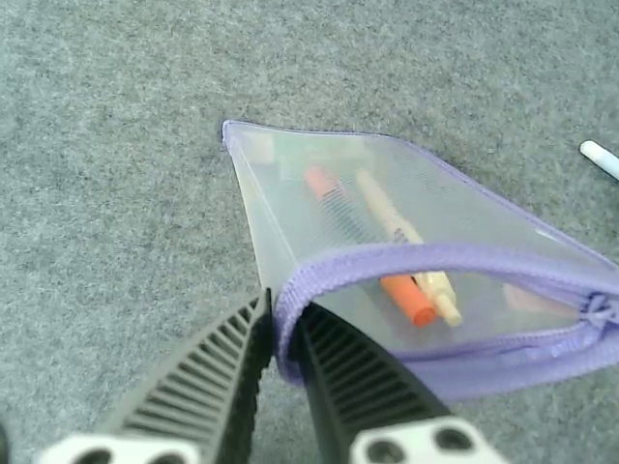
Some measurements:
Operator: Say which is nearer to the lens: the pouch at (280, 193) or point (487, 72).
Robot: The pouch at (280, 193).
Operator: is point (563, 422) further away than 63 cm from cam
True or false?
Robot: False.
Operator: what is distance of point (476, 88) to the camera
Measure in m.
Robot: 0.336 m.
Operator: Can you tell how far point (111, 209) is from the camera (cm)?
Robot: 28.1 cm.
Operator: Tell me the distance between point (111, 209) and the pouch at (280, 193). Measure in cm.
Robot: 11.1 cm.
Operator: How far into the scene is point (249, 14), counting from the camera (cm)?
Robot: 31.6 cm.
